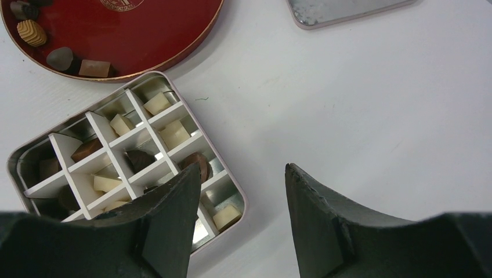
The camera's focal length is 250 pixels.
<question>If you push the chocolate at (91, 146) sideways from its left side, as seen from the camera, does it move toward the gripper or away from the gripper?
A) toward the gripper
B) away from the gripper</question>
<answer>A</answer>
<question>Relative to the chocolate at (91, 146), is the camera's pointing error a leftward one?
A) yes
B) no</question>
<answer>B</answer>
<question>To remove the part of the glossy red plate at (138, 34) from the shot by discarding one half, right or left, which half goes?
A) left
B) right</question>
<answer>A</answer>
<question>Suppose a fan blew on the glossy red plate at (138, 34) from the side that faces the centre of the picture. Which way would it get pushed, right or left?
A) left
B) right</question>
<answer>A</answer>
